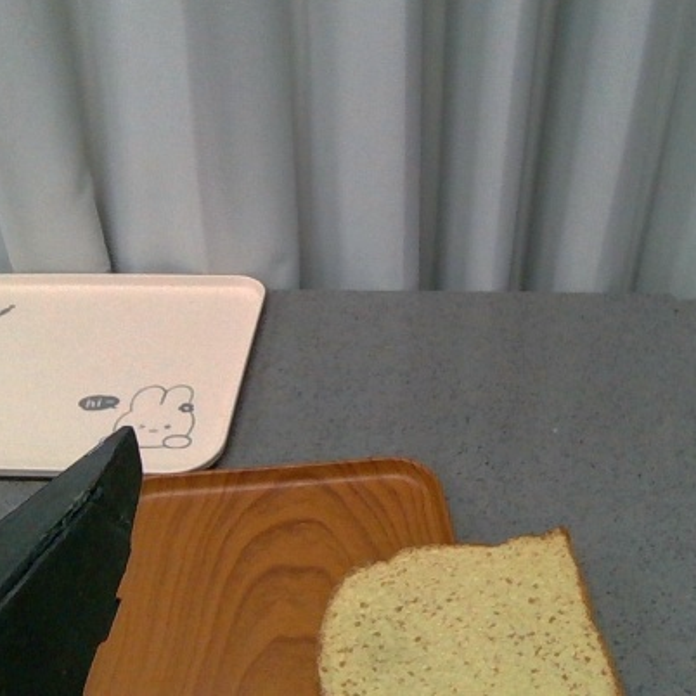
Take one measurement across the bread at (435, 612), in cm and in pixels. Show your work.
True span ~ 13.7 cm
Edges: (326, 612), (591, 612)
Apparent span = 591 - 326 = 265 px
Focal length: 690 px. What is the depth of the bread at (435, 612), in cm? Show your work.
Depth = focal length * true span / apparent span = 690 * 13.7 / 265 = 35.7 cm
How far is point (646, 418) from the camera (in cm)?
53.1
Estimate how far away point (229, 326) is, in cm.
64.3
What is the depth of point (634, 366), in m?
0.59
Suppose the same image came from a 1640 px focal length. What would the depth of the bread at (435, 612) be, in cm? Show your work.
Depth = focal length * true span / apparent span = 1640 * 13.7 / 265 = 84.8 cm
